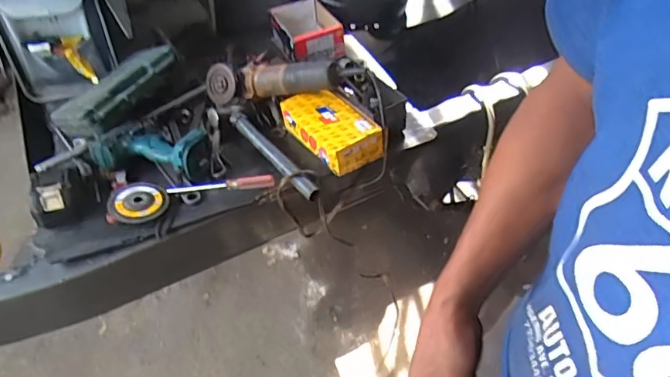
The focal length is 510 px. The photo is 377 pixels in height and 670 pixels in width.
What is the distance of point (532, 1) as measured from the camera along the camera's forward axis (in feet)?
4.872

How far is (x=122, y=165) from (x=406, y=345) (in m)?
0.837

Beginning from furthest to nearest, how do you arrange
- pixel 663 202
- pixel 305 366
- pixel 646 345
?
pixel 305 366 > pixel 646 345 > pixel 663 202

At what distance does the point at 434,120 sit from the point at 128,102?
0.580 m

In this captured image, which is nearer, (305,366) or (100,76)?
(100,76)

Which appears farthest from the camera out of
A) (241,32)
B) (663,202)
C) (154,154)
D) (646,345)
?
(241,32)

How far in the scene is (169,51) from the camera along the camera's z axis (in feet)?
3.317

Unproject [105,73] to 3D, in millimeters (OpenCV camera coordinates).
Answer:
(-474, -238, 1071)

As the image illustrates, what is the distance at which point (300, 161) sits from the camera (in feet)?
3.108

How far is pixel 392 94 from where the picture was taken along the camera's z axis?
102.3cm

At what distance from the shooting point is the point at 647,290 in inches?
9.98

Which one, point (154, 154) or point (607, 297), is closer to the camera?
point (607, 297)

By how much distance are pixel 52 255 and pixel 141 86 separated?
0.332 metres

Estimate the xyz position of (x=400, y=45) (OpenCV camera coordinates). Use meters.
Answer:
(0.176, -0.382, 1.357)

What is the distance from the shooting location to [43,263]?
82.2cm

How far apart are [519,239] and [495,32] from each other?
3.981 feet

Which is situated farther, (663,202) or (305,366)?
(305,366)

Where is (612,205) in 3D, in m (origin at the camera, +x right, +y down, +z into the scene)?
(0.146, 0.009, 0.266)

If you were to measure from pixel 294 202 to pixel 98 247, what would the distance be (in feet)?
1.138

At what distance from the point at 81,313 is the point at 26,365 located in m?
0.746

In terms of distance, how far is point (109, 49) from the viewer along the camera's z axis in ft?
3.516

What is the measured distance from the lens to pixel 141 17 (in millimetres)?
1331

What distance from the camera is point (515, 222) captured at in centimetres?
44.5
